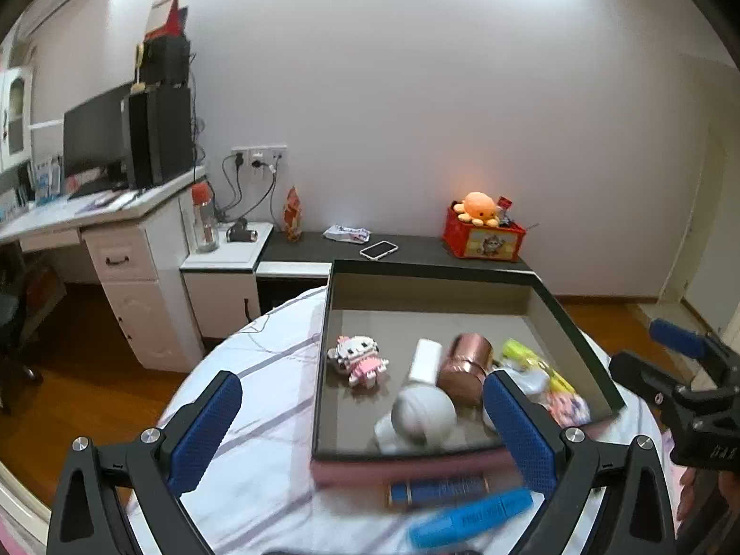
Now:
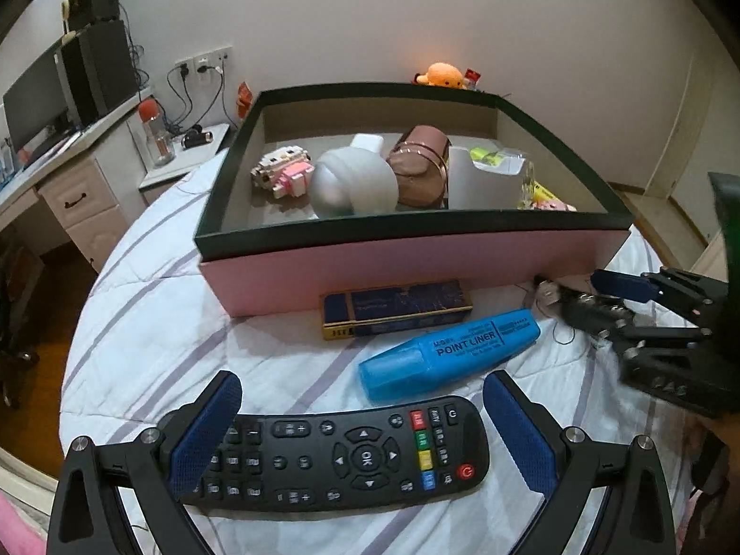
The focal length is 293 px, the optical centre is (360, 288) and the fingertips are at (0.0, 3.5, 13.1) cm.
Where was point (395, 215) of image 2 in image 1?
[454, 448]
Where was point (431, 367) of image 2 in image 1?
[458, 531]
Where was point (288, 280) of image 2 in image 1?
[368, 474]
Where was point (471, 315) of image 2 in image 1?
[486, 493]
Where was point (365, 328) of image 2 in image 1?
[416, 505]
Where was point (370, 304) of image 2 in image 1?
[422, 490]
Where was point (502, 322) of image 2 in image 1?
[507, 499]
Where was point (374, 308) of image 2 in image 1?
[424, 493]
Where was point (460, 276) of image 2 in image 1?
[483, 468]
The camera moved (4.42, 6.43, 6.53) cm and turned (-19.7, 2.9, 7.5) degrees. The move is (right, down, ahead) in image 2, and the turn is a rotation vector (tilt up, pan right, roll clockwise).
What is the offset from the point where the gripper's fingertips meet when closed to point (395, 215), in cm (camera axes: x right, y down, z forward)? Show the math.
In image 1: (454, 448)
Lens distortion: too large to triangulate
Depth: about 11.9 cm
Right of the camera = (x - centre x) * depth / focal length = (395 - 360) * 11.9 / 293 = 1.4 cm
Down from the camera = (y - centre y) * depth / focal length = (215 - 288) * 11.9 / 293 = -3.0 cm
Offset = (right, down, depth) - fingertips = (1.4, -3.0, 11.9) - (0.0, 3.5, 13.1) = (1.4, -6.5, -1.2) cm
Between the fingers? no
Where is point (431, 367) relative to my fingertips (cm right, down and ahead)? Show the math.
In image 1: (458, 531)
Lens distortion: too large to triangulate
Depth: about 12.5 cm
Right of the camera: about 3.2 cm
Down from the camera: about 3.5 cm
Offset = (right, down, depth) - fingertips = (3.2, 3.5, 12.5) - (0.0, 3.5, 13.1) = (3.2, 0.0, -0.6) cm
Between the fingers? maybe
